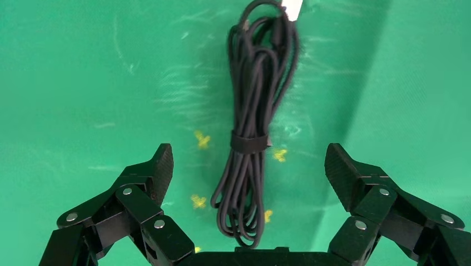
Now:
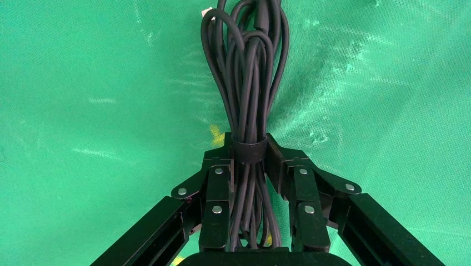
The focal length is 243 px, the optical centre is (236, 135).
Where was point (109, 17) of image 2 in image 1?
[97, 58]
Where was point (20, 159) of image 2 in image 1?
[51, 181]
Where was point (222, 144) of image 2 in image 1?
[206, 147]
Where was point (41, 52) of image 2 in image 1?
[52, 94]
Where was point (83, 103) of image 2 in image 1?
[90, 129]
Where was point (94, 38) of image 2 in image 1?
[89, 76]
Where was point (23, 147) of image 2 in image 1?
[51, 171]
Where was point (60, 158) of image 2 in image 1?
[81, 176]
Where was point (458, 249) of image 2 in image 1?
hidden
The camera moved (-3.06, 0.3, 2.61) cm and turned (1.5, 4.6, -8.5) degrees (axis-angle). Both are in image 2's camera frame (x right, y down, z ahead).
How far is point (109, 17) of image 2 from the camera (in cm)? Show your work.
Match in image 1: (97, 58)
Lens distortion: small
Corrected for the turn = (97, 58) rotated by (-1.5, -4.6, 8.5) degrees = (85, 39)
Disparity in x = 85 - 109 = -24 px
Pixels from centre = 85 - 236 = -151 px
Depth = (focal length * move right - pixels from centre * move ahead) / disparity = (243 * (-3.06) - (-151) * 2.61) / (-24) = (-743.58 - (-394.11)) / (-24) = -349.47 / (-24) = 14.6 cm
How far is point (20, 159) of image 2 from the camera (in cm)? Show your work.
Match in image 1: (51, 181)
Lens distortion: small
Corrected for the turn = (51, 181) rotated by (-1.5, -4.6, 8.5) degrees = (12, 160)
Disparity in x = 12 - 20 = -8 px, too small to triangulate
Depth ~ 18.2 cm
